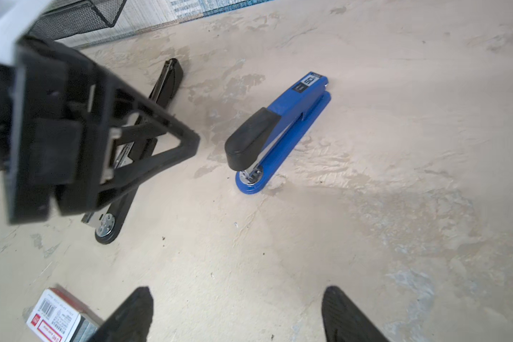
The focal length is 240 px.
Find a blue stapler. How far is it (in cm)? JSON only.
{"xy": [258, 147], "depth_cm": 23.2}
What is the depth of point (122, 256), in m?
0.294
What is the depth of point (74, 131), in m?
0.099
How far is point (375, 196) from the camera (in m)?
0.229
